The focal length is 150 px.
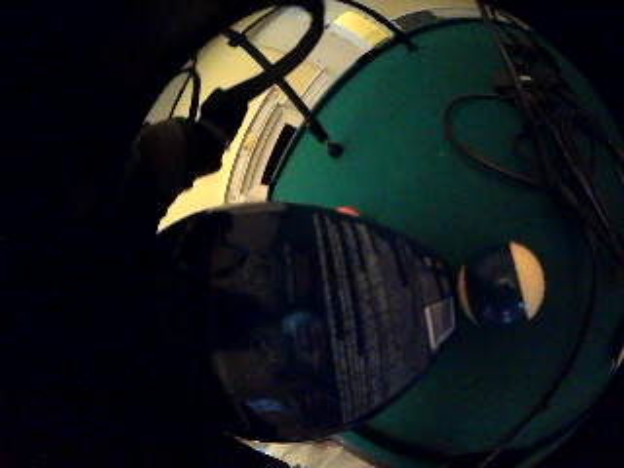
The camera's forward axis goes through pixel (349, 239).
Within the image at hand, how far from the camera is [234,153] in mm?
1832

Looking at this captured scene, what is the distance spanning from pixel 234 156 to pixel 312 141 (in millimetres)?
2451

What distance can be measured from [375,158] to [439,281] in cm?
20.0

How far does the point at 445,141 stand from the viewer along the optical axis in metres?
0.128

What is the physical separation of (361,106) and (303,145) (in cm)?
46.1

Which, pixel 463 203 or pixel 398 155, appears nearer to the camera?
pixel 463 203

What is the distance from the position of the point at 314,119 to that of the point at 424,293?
326 mm

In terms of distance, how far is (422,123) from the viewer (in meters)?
0.153

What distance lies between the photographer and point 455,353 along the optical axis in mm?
89

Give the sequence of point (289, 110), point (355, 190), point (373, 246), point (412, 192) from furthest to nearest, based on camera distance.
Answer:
point (289, 110) → point (355, 190) → point (412, 192) → point (373, 246)

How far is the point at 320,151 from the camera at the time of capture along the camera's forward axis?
0.415 m

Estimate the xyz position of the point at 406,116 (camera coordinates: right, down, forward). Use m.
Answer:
(0.089, -0.192, 0.175)

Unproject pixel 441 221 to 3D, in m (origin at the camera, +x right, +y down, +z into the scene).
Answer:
(0.089, -0.018, 0.128)

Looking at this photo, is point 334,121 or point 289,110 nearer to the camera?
point 334,121

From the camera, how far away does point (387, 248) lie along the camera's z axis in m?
0.080

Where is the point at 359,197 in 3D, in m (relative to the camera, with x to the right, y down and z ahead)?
(0.016, -0.066, 0.229)

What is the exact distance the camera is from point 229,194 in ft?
6.899

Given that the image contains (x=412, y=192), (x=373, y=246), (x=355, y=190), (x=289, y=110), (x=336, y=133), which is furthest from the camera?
(x=289, y=110)

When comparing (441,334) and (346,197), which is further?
(346,197)

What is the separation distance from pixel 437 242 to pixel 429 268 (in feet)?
0.140

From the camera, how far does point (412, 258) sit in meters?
0.090

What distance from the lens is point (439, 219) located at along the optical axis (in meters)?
0.129

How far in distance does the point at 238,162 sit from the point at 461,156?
117.60 inches
